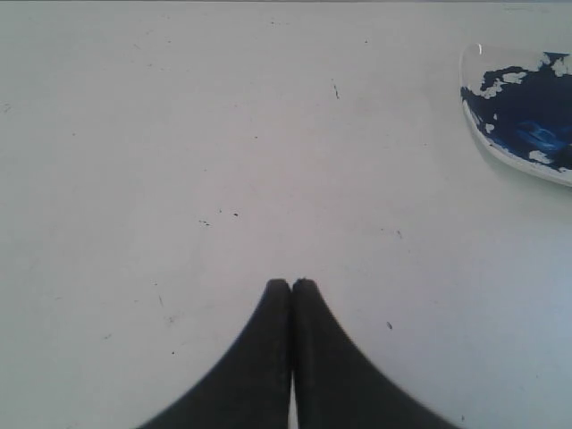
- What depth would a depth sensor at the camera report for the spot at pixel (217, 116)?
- 17.1 inches
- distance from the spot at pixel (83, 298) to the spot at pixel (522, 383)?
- 10.5 inches
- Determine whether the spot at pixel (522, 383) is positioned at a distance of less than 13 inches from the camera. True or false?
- True
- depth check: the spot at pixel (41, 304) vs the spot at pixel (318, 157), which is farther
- The spot at pixel (318, 157)
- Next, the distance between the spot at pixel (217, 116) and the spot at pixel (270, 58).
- 5.4 inches
